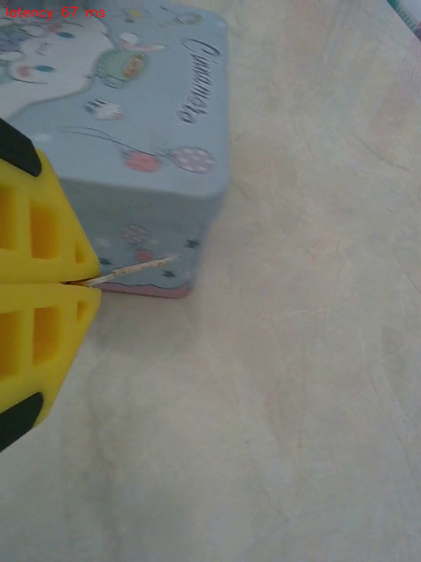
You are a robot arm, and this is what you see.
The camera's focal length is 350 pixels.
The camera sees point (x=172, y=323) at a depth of 17.7 cm.
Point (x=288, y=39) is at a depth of 39.2 cm.
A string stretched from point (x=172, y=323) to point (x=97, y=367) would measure 4.2 cm.
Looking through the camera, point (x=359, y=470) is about 14.8 cm away.
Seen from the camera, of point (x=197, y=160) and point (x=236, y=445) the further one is point (x=236, y=445).
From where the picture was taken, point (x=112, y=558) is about 12.2 cm away.
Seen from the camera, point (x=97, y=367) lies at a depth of 16.0 cm.
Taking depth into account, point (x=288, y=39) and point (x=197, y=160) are 36.6 cm apart.
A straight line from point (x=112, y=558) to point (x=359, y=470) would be 10.4 cm long.
